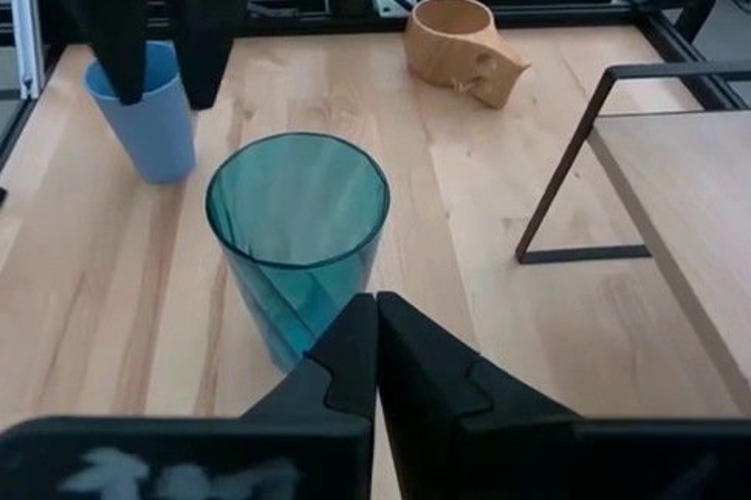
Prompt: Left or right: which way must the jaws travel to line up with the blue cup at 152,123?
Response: Left.

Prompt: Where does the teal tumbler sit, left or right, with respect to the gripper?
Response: Left.

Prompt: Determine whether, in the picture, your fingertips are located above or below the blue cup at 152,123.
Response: Below.

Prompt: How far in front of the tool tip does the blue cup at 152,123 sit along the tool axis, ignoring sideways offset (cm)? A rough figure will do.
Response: Approx. 31 cm.

